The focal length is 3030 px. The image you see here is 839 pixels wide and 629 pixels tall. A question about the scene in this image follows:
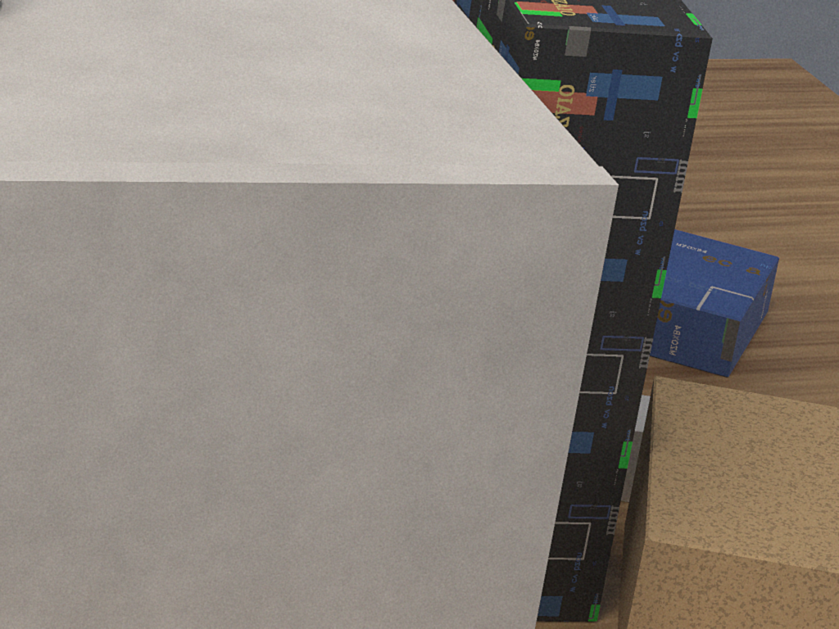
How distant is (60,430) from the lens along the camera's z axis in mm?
815

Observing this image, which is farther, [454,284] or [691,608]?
[691,608]

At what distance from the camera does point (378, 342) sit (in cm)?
83.4

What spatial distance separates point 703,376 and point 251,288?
43.2 centimetres

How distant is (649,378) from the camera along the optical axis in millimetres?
1205

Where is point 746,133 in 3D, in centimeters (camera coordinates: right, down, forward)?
(15.8, -8.8, 146.8)

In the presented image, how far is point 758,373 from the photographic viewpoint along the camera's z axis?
48.19 inches

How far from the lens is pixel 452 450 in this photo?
85.8 centimetres

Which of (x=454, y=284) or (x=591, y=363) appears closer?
(x=454, y=284)

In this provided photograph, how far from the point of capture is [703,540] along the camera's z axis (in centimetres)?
96.1

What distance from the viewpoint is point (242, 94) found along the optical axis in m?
0.86

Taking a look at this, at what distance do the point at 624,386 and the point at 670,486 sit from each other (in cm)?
3.7

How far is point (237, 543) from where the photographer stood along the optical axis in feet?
2.79

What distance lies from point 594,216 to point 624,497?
0.940 feet

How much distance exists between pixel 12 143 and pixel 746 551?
0.950 ft

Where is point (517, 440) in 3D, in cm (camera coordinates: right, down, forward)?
(2.8, 3.6, 86.3)

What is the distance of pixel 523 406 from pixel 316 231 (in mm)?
88

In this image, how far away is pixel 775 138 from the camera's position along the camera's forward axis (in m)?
1.47

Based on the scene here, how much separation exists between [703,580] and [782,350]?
0.30 m

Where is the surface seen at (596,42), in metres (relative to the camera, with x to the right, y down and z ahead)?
(0.054, -0.083, 0.929)
